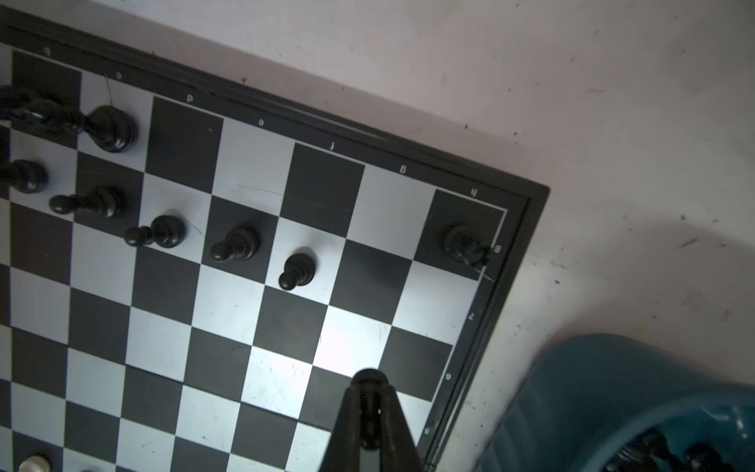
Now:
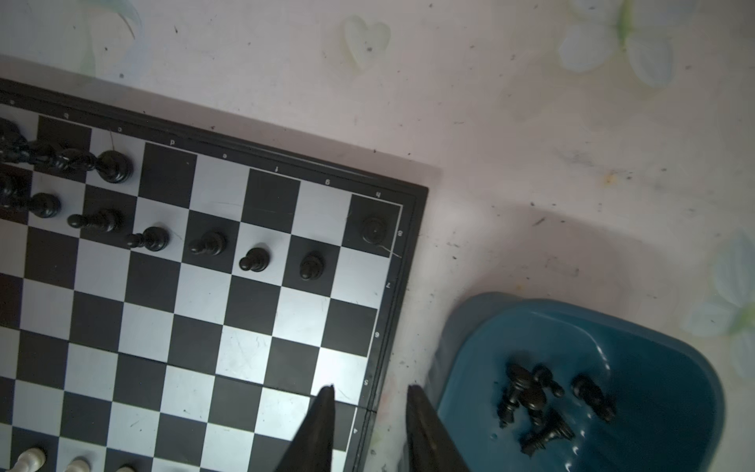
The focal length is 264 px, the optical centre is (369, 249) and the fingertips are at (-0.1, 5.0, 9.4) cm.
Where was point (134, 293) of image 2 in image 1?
[143, 297]
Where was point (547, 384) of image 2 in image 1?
[660, 454]
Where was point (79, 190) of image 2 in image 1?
[70, 158]
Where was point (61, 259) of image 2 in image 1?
[53, 247]
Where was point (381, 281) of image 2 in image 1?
[463, 310]
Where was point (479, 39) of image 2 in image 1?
out of view
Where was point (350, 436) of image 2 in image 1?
out of view
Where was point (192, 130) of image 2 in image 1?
[217, 82]
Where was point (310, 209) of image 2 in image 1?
[375, 205]
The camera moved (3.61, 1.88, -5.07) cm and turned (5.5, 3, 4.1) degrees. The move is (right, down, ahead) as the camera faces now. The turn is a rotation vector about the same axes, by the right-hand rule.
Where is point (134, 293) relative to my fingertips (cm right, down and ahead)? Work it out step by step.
Match in image 1: (143, 297)
Lens distortion: small
Without the rotation = (143, 297) rotated by (-5.5, -3, -4.1) degrees = (117, 345)
Disparity in y = 345 - 293 = 52 px
Pixels from centre = 345 - 249 = 96 px
Depth = (focal length * move down - pixels from centre * move ahead) / disparity = (264 * 1.88 - 96 * (-5.07)) / 52 = (496.32 - (-486.72)) / 52 = 983.04 / 52 = 18.9 cm
Right of the camera ≈ -16.8 cm
Down from the camera ≈ 2.9 cm
Offset = (right, down, depth) - fingertips = (-16.8, 2.9, 18.9) - (-0.1, 5.0, 9.4) = (-16.7, -2.1, 9.5) cm
Would the fingertips close on that exact spot? no
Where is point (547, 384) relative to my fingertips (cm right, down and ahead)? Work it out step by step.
Match in image 1: (660, 454)
Lens distortion: small
Without the rotation = (660, 454) rotated by (-5.5, -3, -4.1) degrees = (666, 462)
Disparity in x = 666 - 547 = 119 px
Pixels from centre = 666 - 369 = 297 px
Depth = (focal length * move right - pixels from centre * move ahead) / disparity = (264 * 3.61 - 297 * (-5.07)) / 119 = (953.04 - (-1505.79)) / 119 = 2458.83 / 119 = 20.7 cm
Right of the camera ≈ 14.0 cm
Down from the camera ≈ 9.8 cm
Offset = (right, down, depth) - fingertips = (14.0, 9.8, 20.7) - (-0.1, 5.0, 9.4) = (14.1, 4.8, 11.3) cm
Would the fingertips close on that exact spot? no
